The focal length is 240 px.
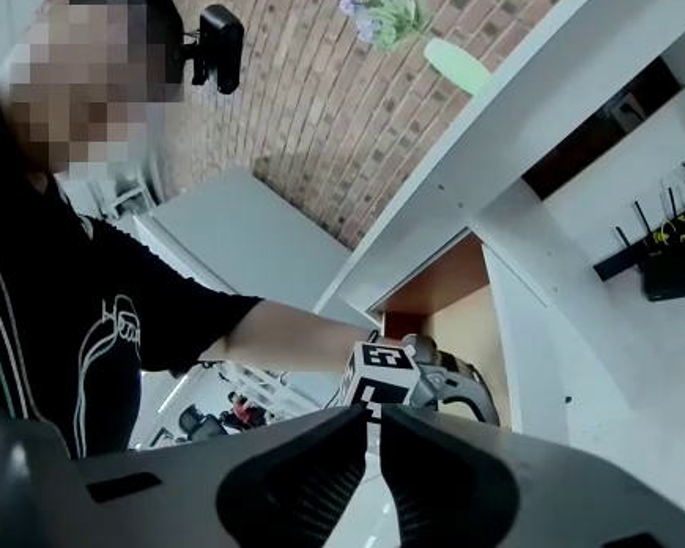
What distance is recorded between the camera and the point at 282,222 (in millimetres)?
1098

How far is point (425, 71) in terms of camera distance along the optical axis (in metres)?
0.59

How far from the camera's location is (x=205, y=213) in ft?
3.14

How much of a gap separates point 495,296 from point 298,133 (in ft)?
3.40

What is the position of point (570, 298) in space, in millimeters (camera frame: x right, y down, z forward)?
(400, 40, 308)

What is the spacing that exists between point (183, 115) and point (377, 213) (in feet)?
4.56

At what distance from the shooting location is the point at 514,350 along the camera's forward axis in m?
0.21

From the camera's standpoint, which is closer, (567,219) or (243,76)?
(567,219)

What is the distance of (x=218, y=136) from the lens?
120.3 centimetres

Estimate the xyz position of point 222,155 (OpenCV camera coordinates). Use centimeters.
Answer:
(-72.1, -70.6, 128.5)

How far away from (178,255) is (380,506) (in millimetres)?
1078

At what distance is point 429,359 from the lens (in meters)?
0.26

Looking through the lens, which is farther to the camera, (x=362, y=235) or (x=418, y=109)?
(x=362, y=235)

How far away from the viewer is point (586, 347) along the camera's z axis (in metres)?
0.27

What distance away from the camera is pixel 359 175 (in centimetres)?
95.7

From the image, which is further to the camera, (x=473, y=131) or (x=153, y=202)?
(x=153, y=202)

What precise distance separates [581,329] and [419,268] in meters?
0.32

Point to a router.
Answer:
(676,266)
